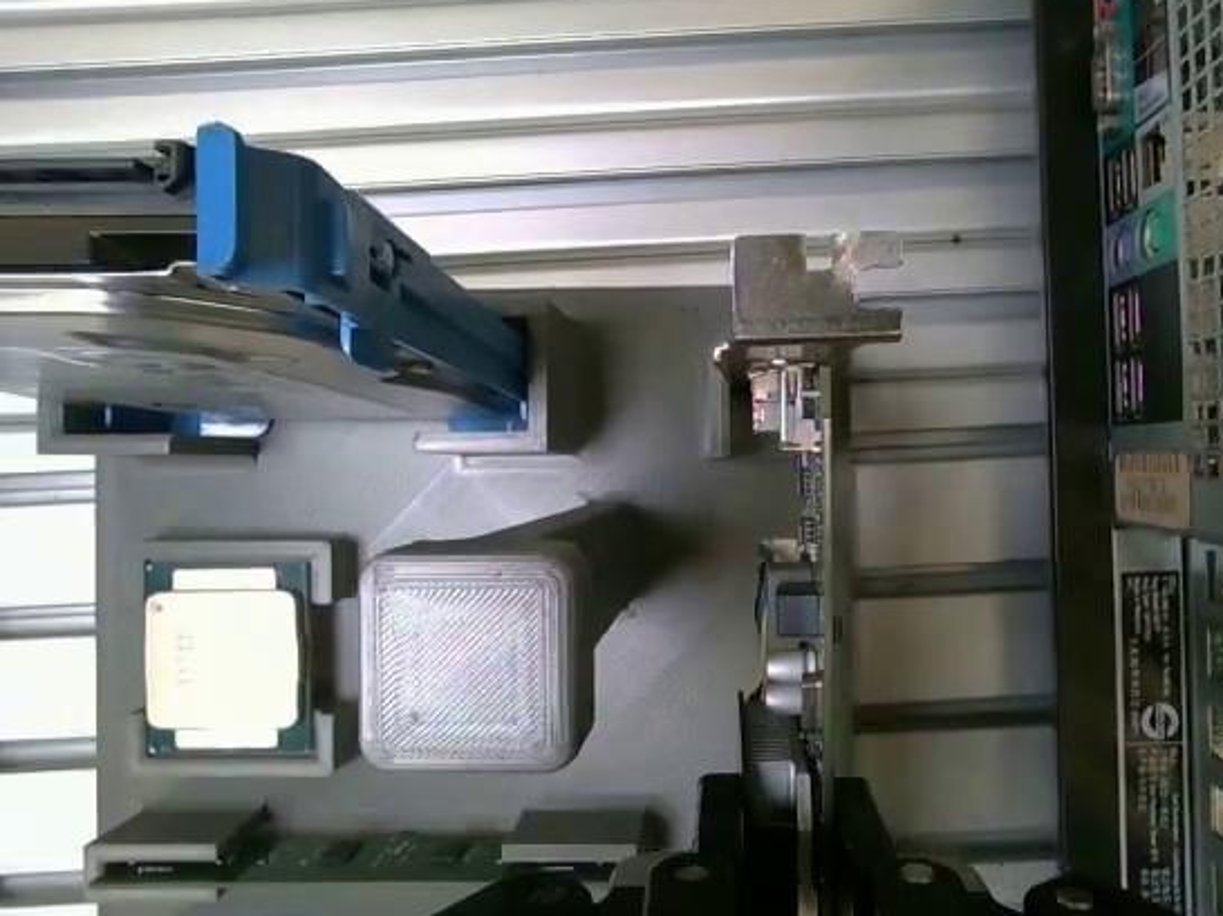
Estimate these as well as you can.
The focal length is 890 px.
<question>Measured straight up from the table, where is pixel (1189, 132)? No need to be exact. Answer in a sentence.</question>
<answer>Its height is 6 cm.</answer>
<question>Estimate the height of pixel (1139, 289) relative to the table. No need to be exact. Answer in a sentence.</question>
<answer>It's 4 cm up.</answer>
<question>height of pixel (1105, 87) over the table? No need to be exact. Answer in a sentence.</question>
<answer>Its height is 3 cm.</answer>
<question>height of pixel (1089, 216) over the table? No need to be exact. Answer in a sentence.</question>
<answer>Its height is 2 cm.</answer>
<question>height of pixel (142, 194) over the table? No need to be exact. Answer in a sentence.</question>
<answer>It's 15 cm up.</answer>
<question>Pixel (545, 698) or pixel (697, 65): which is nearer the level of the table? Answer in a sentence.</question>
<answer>Pixel (697, 65) is lower.</answer>
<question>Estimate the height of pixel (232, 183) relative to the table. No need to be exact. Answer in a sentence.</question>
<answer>Its height is 16 cm.</answer>
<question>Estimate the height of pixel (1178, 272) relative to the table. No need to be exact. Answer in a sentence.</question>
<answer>Its height is 6 cm.</answer>
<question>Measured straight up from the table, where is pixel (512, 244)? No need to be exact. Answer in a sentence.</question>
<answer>Its height is 0 cm.</answer>
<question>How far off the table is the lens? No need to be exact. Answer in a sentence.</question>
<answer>It's 25 cm up.</answer>
